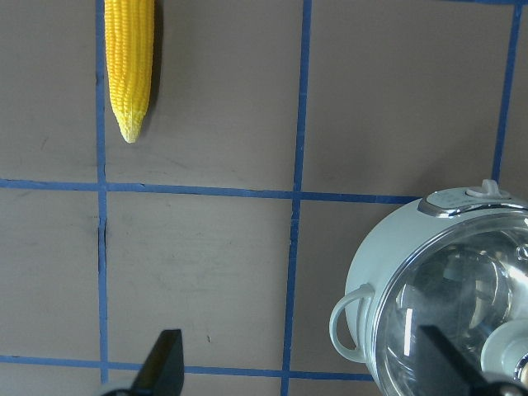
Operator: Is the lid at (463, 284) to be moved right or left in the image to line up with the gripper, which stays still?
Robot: Left.
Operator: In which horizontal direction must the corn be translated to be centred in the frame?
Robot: Right.
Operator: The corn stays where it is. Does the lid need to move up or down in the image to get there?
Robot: Up.
